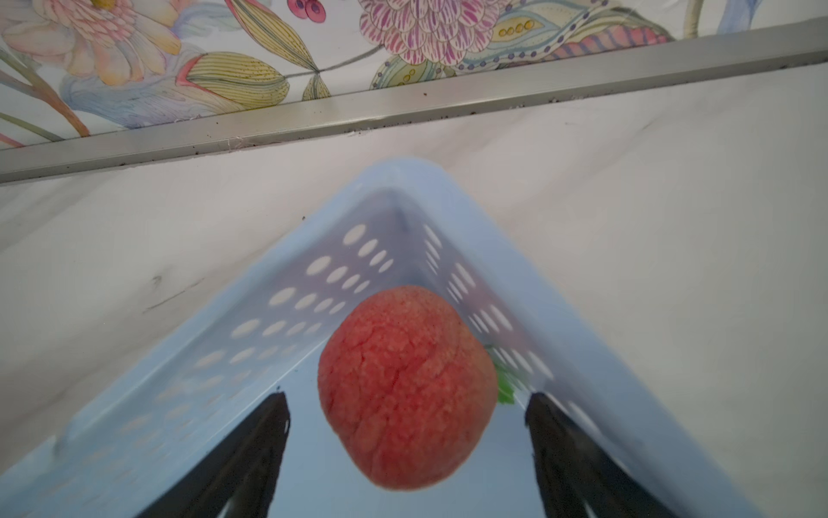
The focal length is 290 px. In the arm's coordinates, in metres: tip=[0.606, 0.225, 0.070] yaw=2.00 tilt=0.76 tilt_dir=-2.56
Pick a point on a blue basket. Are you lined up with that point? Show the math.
Blue basket: at (317, 277)
Going straight down, the gripper lands at: (406, 413)
Error right in the image ≈ -0.027 m
Error up in the image ≈ 0.040 m
Image right, in the arm's axes = (cos(yaw), sin(yaw)) = (cos(2.00), sin(2.00)) = (-0.416, 0.909)
Image up, in the arm's axes = (-sin(yaw), cos(yaw)) = (-0.909, -0.416)
Move = error right · image right + error up · image up = -0.027 · (-0.416, 0.909) + 0.040 · (-0.909, -0.416) = (-0.025, -0.041) m
New position = tip + move = (0.606, 0.225) + (-0.025, -0.041) = (0.581, 0.184) m
Distance to move = √((-0.025)² + (-0.041)²) = 0.048 m
Lined up (within 0.02 m)? 0.048 ≥ 0.02, so no
